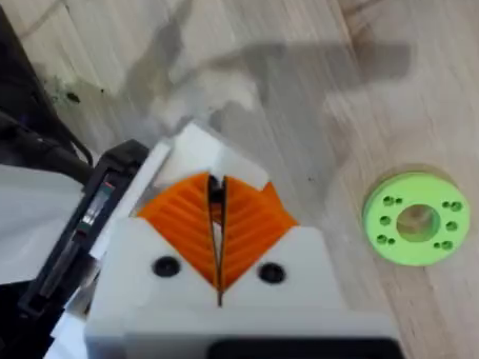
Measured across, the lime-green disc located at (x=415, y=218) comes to 3.6 inches.
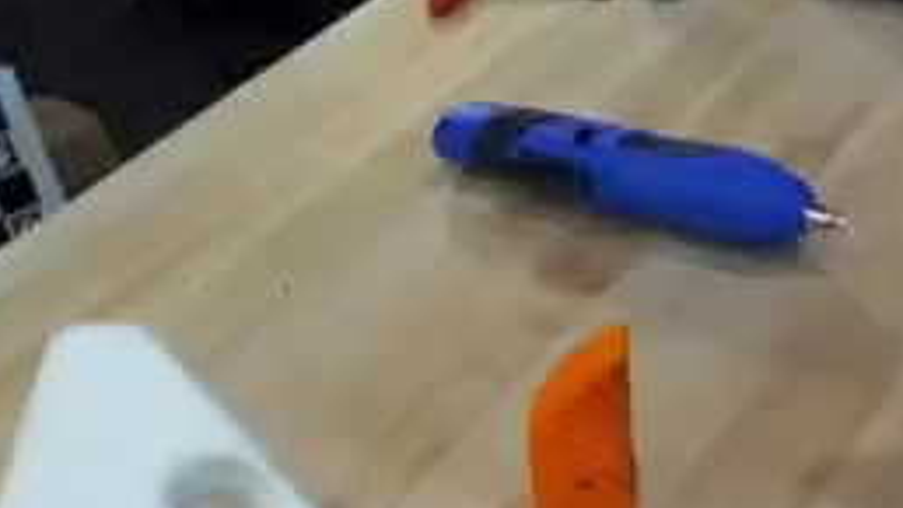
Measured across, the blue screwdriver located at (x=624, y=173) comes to 1.9 inches.
